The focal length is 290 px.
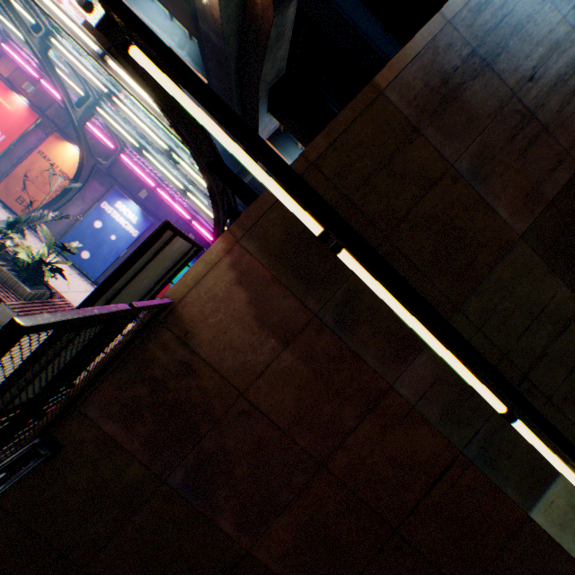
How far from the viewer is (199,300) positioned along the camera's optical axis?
12.8 feet

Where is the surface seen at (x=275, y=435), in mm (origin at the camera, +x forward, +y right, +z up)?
(4004, -169, -2058)

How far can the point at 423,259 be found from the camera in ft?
13.9

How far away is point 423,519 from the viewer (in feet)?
13.9

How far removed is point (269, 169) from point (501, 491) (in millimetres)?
5668

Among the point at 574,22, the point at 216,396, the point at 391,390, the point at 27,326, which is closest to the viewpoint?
the point at 27,326

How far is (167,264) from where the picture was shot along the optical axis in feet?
19.4

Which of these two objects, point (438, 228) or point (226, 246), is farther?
point (438, 228)

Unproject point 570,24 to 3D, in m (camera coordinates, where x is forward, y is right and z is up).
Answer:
(4.48, 4.40, 4.10)

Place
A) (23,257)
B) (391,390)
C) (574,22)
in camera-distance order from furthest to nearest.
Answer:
(23,257) > (574,22) > (391,390)

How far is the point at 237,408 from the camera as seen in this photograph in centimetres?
395

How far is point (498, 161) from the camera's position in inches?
171

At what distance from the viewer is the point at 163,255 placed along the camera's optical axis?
208 inches

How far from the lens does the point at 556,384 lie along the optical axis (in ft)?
14.6

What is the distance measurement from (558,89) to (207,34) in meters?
13.9

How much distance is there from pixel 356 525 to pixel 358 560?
51 centimetres

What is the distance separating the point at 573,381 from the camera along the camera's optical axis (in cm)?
449

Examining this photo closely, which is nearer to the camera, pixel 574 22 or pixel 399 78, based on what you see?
pixel 399 78

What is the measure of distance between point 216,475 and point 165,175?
11.1 meters

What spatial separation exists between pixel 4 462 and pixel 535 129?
8155 mm

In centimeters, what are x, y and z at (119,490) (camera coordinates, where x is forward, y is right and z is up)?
(379, -222, -267)

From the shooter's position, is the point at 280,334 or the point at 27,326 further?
the point at 280,334

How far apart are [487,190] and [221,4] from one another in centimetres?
1233
